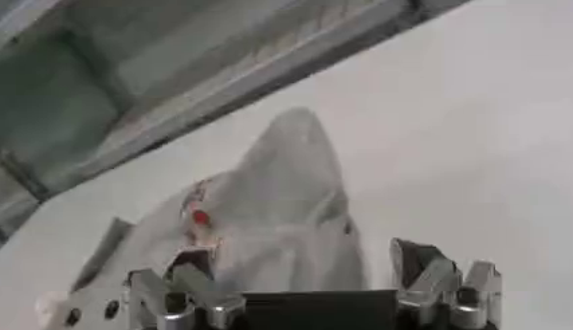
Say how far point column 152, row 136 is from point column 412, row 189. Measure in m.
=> approx. 0.899 m
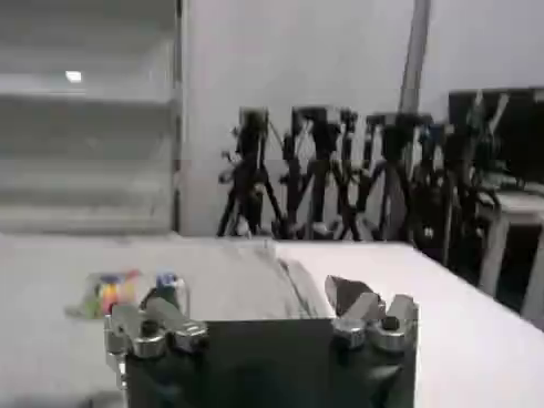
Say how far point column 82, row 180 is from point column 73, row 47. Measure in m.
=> approx. 0.478 m
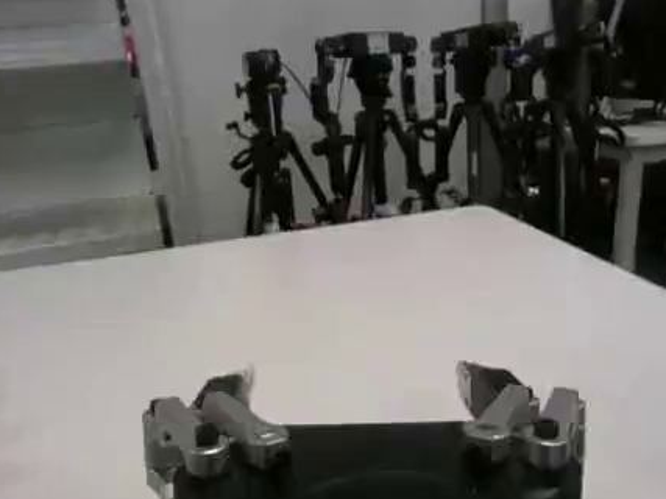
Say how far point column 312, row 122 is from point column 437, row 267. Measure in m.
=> approx. 1.167 m
